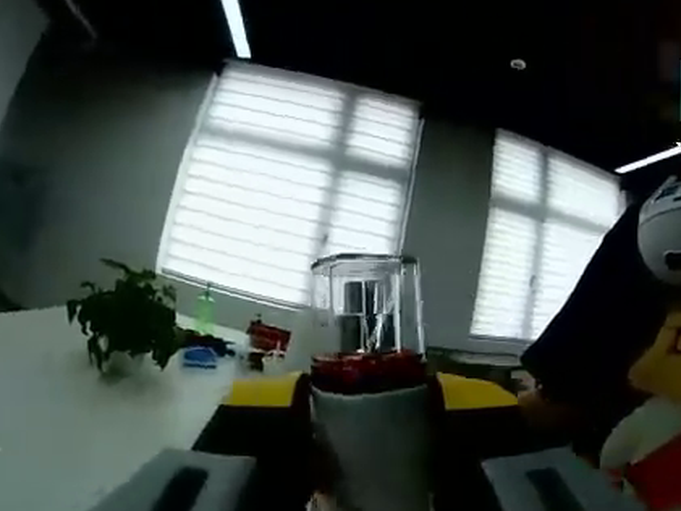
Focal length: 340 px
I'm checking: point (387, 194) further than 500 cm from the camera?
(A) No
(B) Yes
A
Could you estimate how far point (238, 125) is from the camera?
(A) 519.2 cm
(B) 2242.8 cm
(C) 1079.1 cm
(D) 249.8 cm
D
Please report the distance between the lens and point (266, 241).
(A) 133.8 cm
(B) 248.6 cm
B
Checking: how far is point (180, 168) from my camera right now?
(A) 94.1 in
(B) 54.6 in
A
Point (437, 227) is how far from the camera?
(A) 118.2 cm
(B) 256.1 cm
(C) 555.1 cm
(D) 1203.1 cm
B
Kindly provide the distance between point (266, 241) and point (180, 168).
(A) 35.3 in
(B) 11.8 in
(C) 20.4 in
A
